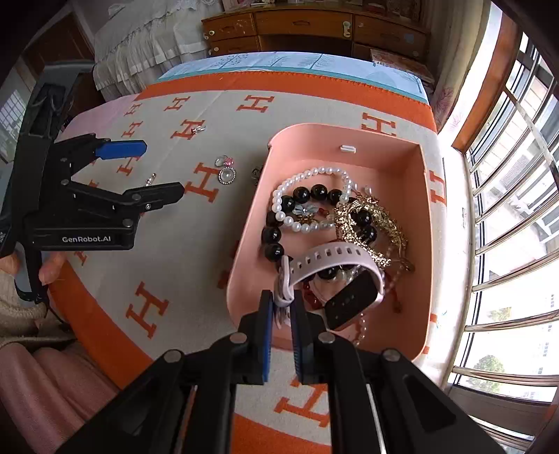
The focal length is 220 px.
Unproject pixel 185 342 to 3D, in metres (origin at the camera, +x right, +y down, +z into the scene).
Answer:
(-0.083, 0.090, 0.159)

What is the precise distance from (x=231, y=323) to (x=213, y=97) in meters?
0.344

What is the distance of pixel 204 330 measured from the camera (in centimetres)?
16.1

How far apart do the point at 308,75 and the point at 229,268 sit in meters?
0.334

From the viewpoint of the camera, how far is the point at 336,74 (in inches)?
11.17

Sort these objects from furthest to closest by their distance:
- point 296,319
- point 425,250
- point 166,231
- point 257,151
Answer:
point 257,151
point 166,231
point 425,250
point 296,319

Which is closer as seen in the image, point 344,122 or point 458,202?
point 344,122

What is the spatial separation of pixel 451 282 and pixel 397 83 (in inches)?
20.59

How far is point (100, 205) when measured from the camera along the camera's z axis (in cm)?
10.1

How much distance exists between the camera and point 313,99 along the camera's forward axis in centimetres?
25.3

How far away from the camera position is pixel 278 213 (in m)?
0.165

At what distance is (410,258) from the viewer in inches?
5.80

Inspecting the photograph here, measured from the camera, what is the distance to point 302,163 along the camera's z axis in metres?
0.204

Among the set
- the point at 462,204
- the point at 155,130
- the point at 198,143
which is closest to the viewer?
the point at 198,143

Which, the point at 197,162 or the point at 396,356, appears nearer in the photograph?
the point at 396,356

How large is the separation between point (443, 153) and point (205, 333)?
86.3cm

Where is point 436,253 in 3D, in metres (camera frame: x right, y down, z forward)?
(0.144, 0.012, 0.158)

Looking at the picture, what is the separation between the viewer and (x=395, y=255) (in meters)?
0.155

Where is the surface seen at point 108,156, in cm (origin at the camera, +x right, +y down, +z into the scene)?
(-17.4, -8.5, 15.1)

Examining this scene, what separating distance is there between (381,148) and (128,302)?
0.295 meters

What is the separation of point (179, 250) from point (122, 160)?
0.766 feet

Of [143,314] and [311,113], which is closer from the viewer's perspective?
[143,314]

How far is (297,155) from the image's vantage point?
19.8 centimetres
